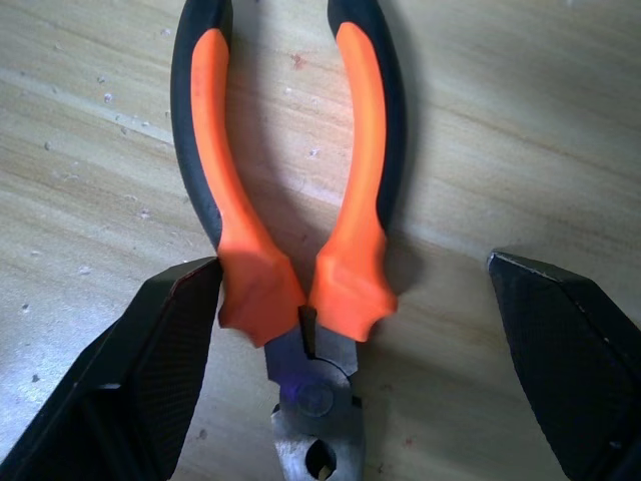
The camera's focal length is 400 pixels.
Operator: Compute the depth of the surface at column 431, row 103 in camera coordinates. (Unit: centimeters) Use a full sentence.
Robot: In camera coordinates, the surface at column 431, row 103 has a depth of 11 cm.
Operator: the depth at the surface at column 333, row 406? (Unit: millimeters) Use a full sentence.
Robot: The surface at column 333, row 406 sits 92 mm from the camera.
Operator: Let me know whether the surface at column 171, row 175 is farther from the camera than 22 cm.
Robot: no
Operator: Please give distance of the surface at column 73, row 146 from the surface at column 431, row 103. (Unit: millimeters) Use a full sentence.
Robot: As the crow flies, the surface at column 73, row 146 to the surface at column 431, row 103 is 102 mm.
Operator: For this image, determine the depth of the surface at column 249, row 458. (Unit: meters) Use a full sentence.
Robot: From the lens, the surface at column 249, row 458 is about 0.10 m away.
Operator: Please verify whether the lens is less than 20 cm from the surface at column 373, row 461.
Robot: yes
